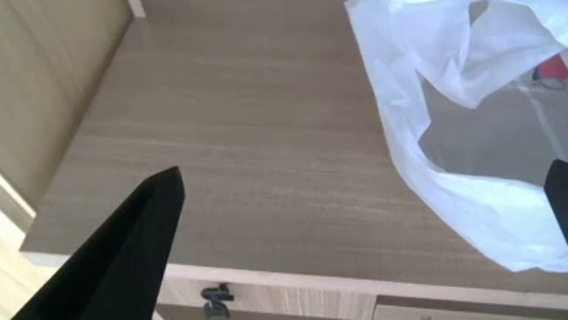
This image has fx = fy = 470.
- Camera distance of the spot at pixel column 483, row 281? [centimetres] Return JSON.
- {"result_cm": 37.6}
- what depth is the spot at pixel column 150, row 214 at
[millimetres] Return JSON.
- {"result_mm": 107}
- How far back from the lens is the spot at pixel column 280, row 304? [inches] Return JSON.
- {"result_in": 19.5}
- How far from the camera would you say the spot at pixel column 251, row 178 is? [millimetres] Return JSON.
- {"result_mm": 456}
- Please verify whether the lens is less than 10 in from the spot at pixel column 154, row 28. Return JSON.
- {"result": false}
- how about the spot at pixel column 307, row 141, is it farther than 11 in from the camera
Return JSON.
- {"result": true}
